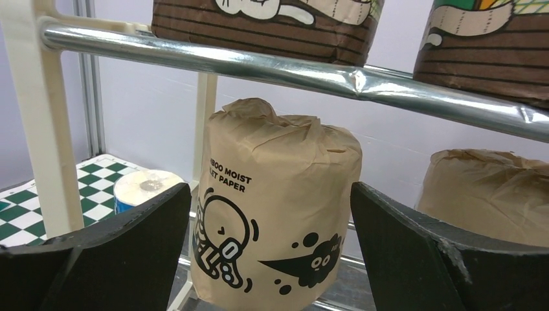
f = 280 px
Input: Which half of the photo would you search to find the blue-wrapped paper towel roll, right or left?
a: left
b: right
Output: a
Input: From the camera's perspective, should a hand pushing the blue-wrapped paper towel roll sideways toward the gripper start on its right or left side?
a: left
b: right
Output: a
